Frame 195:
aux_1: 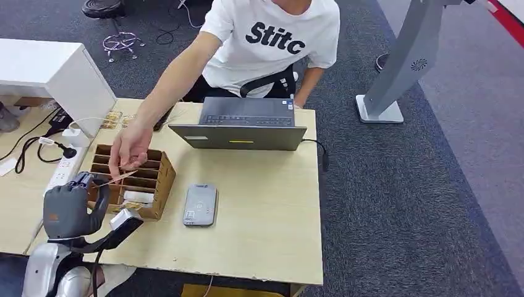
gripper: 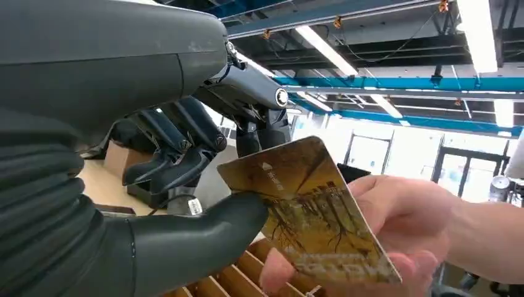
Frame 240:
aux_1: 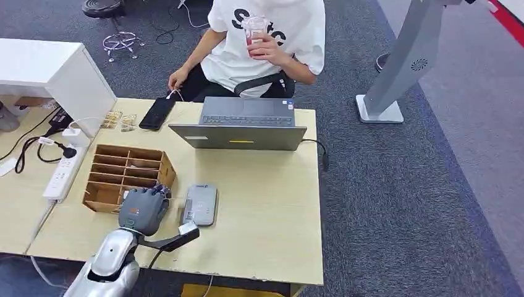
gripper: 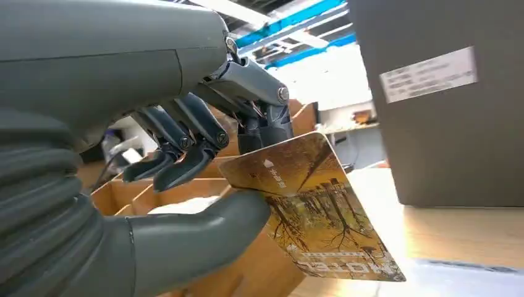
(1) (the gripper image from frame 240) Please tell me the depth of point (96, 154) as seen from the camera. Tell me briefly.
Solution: Depth: 104.4 cm.
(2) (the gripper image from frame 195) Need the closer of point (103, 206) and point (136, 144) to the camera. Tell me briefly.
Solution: Point (103, 206) sits closer.
